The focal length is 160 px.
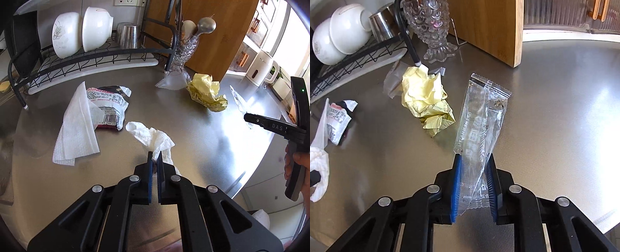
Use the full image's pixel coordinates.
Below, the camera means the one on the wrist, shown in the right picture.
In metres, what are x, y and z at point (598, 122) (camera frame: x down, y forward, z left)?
(-0.002, 0.164, -0.185)

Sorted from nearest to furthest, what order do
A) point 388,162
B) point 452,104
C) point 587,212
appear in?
point 587,212 < point 388,162 < point 452,104

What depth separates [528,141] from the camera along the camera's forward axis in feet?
0.572

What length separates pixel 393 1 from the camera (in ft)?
1.113

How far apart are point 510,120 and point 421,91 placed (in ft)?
0.373

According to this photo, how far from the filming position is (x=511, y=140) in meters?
0.178

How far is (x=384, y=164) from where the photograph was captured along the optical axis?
0.625ft

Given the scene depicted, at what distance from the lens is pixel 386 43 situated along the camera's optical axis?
0.741ft

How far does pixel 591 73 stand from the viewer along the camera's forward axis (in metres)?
0.210

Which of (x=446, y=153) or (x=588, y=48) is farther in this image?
(x=588, y=48)

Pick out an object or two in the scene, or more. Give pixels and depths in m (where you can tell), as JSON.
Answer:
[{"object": "clear plastic wrapper", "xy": [483, 118]}, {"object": "glass utensil holder", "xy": [431, 20]}, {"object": "wooden cutting board", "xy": [485, 2], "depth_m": 0.178}]

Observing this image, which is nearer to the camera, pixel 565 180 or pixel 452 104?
pixel 565 180

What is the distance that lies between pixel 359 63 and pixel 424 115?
260 mm

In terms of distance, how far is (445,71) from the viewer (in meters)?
0.262

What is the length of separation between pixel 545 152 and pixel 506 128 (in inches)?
2.19

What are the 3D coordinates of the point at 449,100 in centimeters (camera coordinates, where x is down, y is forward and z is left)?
(-3.6, 22.6, 2.2)

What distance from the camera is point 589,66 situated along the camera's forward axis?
0.220m

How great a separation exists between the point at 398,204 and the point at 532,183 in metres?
0.131
